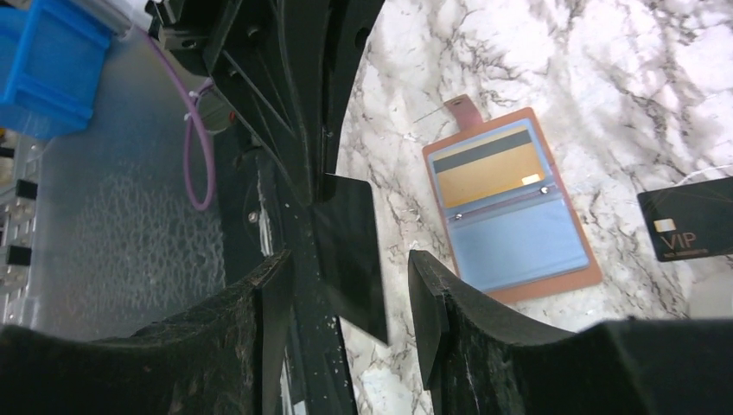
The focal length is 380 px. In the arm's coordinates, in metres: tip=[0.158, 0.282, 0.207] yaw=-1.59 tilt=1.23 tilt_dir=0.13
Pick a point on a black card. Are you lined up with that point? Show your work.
Black card: pixel (688, 211)
Spot straight below the gripper: (370, 264)
Error right in the picture ≈ 0.181 m
Error up in the picture ≈ 0.052 m
Picture right, in the arm's axes = (cos(yaw), sin(yaw)) = (cos(-1.59), sin(-1.59)) = (-0.019, -1.000)
Picture up, in the arm's axes = (-sin(yaw), cos(yaw)) = (1.000, -0.019)
Move = error right · picture right + error up · picture up = 0.181 · (-0.019, -1.000) + 0.052 · (1.000, -0.019) = (0.049, -0.182) m
Goal = tip + move = (0.158, 0.282) + (0.049, -0.182) = (0.207, 0.100) m
Distance to move = √(0.049² + (-0.182)²) = 0.188 m
Lined up (within 0.02 m)? 0.188 ≥ 0.02, so no
